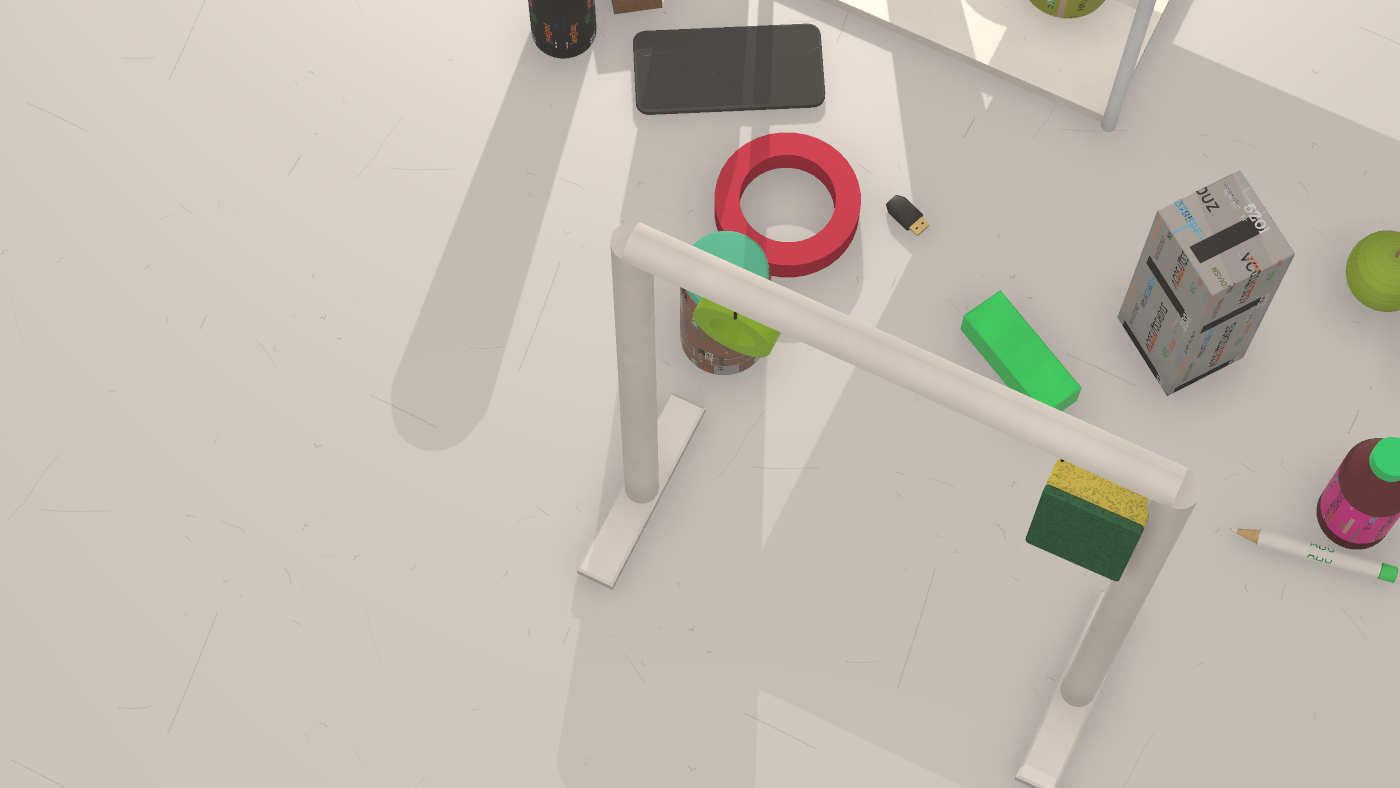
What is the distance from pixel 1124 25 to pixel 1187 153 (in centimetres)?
11.9

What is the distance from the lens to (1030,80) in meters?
2.269

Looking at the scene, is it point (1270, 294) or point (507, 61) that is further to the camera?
point (507, 61)

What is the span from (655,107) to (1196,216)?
473 mm

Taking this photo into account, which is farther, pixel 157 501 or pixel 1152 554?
pixel 157 501

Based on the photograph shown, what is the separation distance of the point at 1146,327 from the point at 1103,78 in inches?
9.21

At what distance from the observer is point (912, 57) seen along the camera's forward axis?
2290 mm

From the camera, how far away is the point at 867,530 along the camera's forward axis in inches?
84.41

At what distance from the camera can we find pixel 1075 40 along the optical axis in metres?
2.282

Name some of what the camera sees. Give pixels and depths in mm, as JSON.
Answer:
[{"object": "sponge", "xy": [1088, 520], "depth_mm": 1709}, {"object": "marker", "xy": [1320, 554], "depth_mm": 2127}]

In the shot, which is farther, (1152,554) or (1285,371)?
(1285,371)

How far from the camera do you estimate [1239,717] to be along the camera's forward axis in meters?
2.093

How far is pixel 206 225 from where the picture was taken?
87.88 inches

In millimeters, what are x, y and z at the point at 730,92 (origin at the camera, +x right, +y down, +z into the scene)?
(25, -243, 2268)

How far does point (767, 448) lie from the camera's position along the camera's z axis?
85.33 inches

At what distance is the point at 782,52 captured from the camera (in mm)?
2281

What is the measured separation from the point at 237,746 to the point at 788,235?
1.918 ft

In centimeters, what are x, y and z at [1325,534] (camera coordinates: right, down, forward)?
(47.6, 10.7, 214.4)
